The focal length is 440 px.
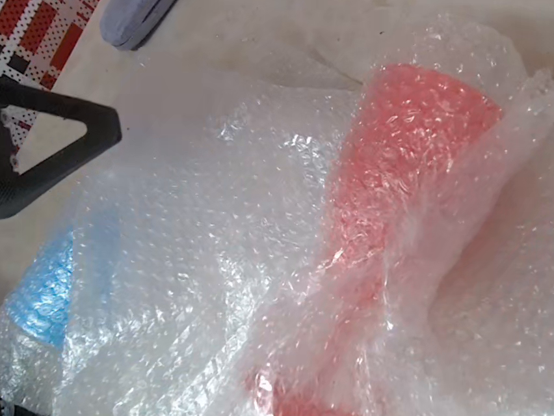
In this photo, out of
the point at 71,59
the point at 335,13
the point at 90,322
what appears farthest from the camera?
the point at 71,59

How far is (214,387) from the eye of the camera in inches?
10.99

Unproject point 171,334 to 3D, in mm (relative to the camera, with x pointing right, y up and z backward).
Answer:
(-67, -78, -296)

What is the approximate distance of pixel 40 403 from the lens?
35.7 centimetres

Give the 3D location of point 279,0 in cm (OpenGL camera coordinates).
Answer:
(0.6, 19.1, -44.7)

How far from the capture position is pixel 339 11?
0.396m

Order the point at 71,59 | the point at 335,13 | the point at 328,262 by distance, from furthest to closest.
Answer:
the point at 71,59 → the point at 335,13 → the point at 328,262

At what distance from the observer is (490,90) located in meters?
0.208

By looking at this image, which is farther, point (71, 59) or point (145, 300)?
point (71, 59)

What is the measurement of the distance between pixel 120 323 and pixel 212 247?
0.074 m

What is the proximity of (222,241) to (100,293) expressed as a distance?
0.280 feet

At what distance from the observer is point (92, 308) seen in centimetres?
30.1

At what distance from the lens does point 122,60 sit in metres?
0.580

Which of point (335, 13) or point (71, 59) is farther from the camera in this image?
point (71, 59)

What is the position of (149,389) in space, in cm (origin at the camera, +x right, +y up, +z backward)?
(-8.0, -11.0, -29.1)

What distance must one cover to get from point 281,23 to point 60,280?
0.940ft

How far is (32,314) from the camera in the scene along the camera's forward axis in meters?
0.352

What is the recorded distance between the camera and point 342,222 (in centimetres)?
21.1

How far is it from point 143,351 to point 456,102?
9.32 inches

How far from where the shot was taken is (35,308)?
1.155ft

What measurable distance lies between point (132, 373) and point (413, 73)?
0.789ft

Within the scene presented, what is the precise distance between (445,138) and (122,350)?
232 mm
